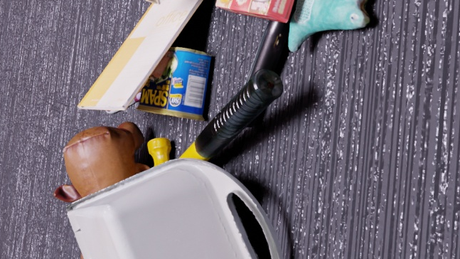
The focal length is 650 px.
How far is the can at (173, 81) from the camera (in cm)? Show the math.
Opposite edges: (136, 96), (204, 107)
Actual span ≈ 8.7 cm
Span in the image = √((204 − 136)² + (107 − 96)²) = 69 px
Depth = focal length × actual span / span in the image = 650 × 8.7 / 69 = 82.0 cm
